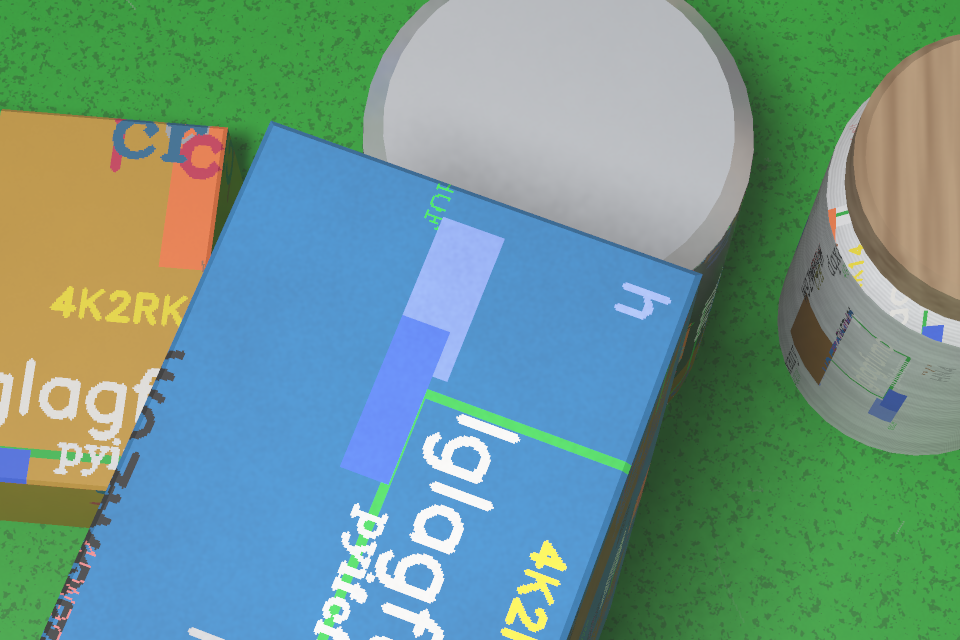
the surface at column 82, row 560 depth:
10.9 inches
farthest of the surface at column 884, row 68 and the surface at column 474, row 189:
the surface at column 884, row 68
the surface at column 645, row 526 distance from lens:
20.1 inches
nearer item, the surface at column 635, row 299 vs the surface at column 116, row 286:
the surface at column 635, row 299
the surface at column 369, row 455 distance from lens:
11.1 inches
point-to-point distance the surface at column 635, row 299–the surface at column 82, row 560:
3.0 inches
